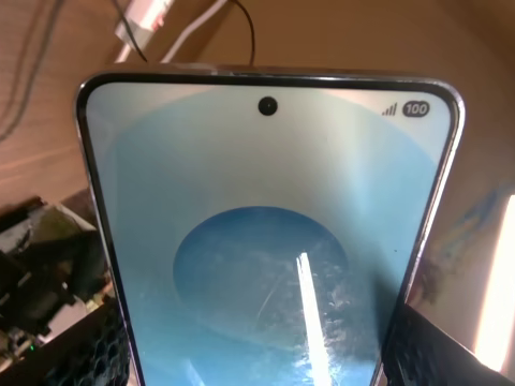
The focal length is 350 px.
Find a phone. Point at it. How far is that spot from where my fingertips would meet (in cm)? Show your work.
Where the fingertips would meet: pixel (255, 317), depth ≈ 9.5 cm
Phone: pixel (269, 173), depth ≈ 7.2 cm
Forward = object depth − fingertip depth = 7.2 − 9.5 = -2.3 cm
Right of the fingertips ≈ 0.3 cm
Down from the fingertips ≈ -3.8 cm
Total distance = √(forward² + right² + down²) = √((-2.3)² + 0.3² + (-3.8)²) = 4.5 cm
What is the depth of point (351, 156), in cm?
6.9
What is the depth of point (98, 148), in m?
0.070
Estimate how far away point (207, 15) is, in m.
0.707
